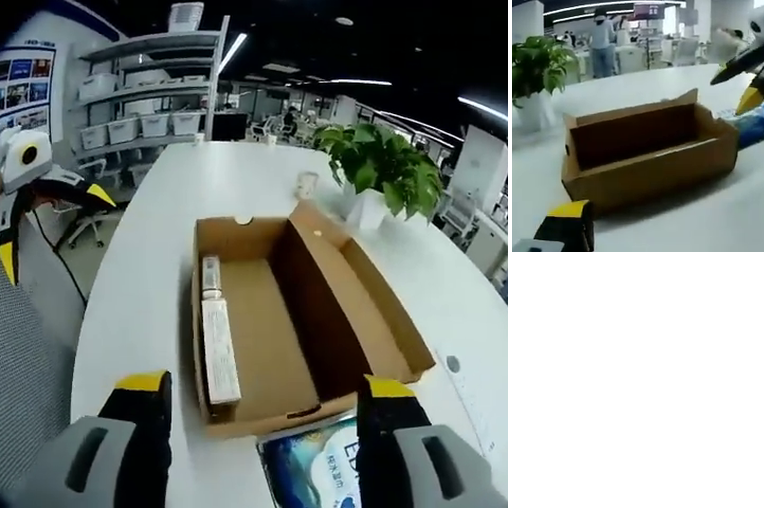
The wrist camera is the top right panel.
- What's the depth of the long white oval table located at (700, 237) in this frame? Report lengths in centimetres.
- Around 22.2 centimetres.
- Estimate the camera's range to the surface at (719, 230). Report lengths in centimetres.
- 22.2 centimetres, roughly.
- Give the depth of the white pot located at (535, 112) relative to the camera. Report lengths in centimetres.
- Somewhere near 57.6 centimetres.
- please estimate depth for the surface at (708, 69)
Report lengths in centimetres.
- It's 113.7 centimetres away.
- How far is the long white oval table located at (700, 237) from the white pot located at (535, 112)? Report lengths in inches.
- Close to 23.2 inches.
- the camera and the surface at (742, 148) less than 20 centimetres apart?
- nope
